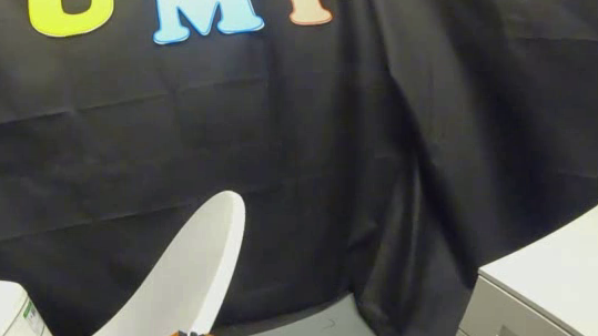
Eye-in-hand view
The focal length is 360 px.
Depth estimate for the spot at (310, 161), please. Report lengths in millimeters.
1242 millimeters.
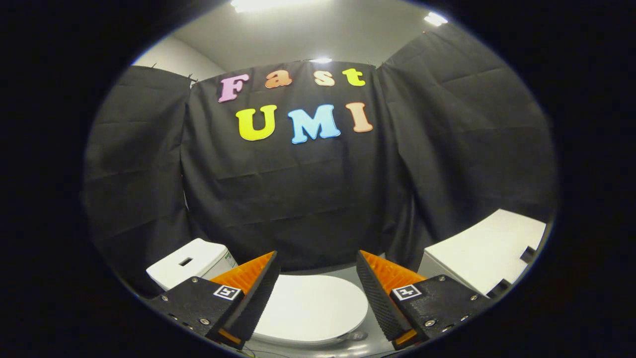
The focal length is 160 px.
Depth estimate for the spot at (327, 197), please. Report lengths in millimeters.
1146 millimeters.
